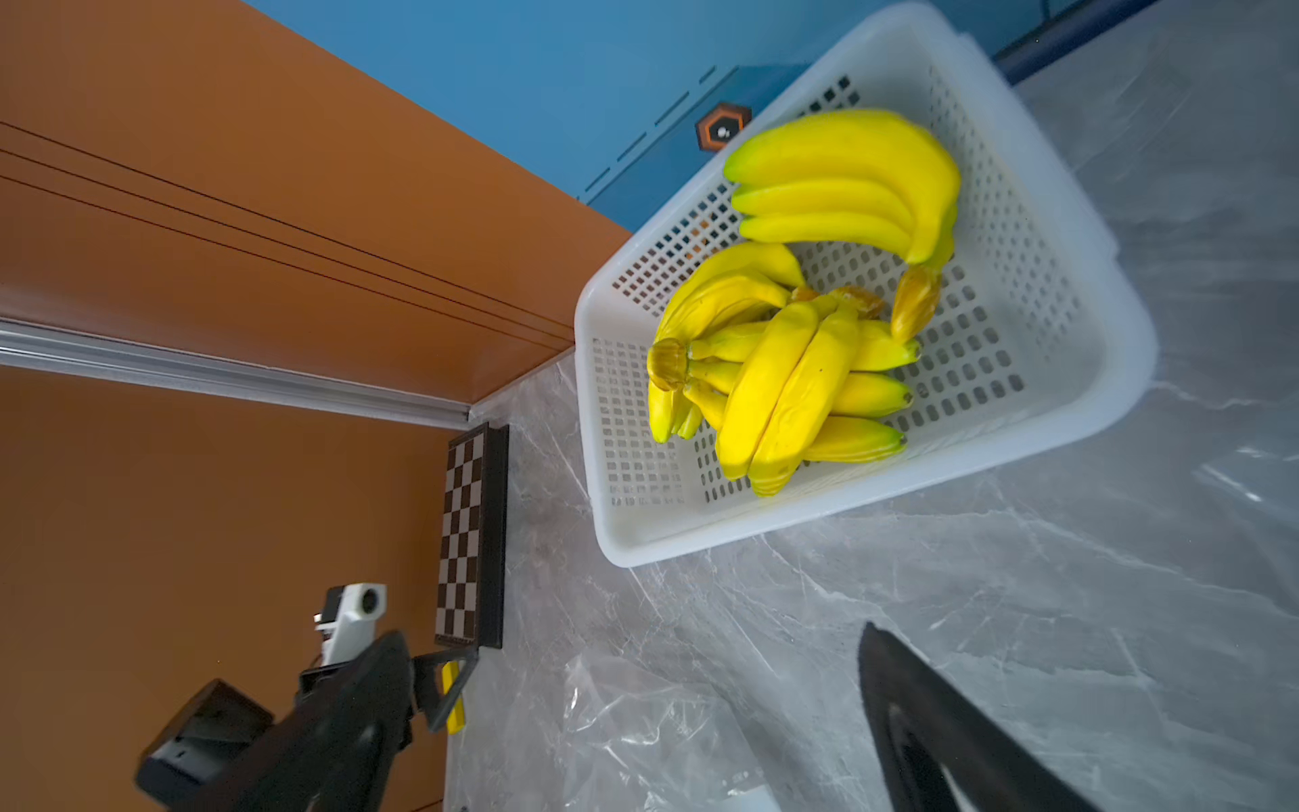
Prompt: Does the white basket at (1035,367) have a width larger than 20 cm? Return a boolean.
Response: true

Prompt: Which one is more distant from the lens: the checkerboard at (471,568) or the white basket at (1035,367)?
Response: the checkerboard

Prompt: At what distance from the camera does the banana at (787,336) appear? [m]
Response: 0.301 m

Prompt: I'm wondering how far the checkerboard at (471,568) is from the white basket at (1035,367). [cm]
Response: 70.3 cm

